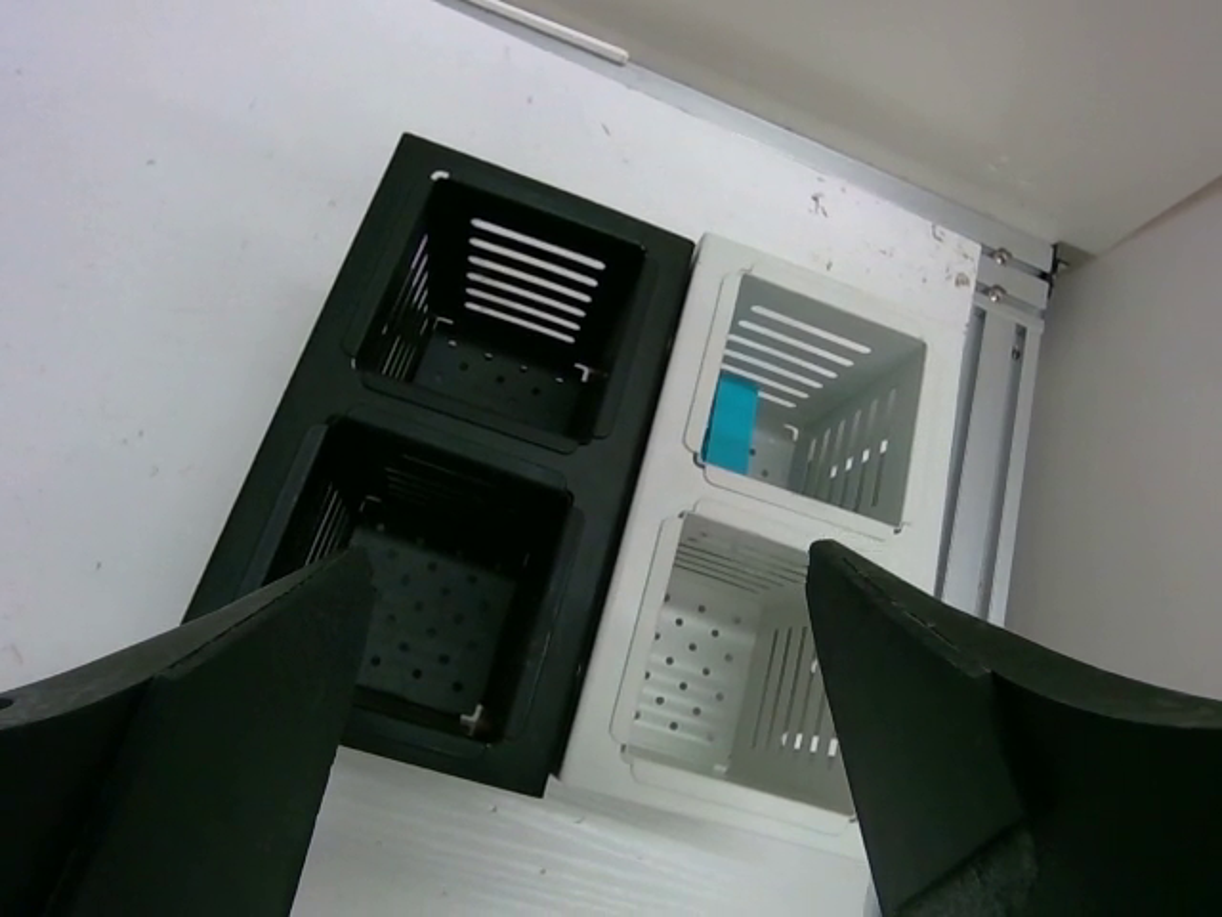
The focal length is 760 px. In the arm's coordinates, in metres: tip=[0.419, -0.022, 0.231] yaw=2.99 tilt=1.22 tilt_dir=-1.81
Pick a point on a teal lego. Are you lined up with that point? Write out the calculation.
Teal lego: at (730, 423)
Going straight down, the gripper lands at: (538, 616)
Error right in the picture ≈ 0.091 m
Error up in the picture ≈ 0.095 m
Picture right, in the arm's axes = (cos(yaw), sin(yaw)) = (cos(2.99), sin(2.99)) = (-0.989, 0.151)
Picture up, in the arm's axes = (-sin(yaw), cos(yaw)) = (-0.151, -0.989)
Move = error right * picture right + error up * picture up = 0.091 * (-0.989, 0.151) + 0.095 * (-0.151, -0.989) = (-0.104, -0.080) m
Goal = tip + move = (0.419, -0.022) + (-0.104, -0.080) = (0.315, -0.102) m
Length of the move = sqrt((-0.104)^2 + (-0.080)^2) = 0.131 m
Lined up (within 0.02 m)? 0.131 >= 0.02, so no
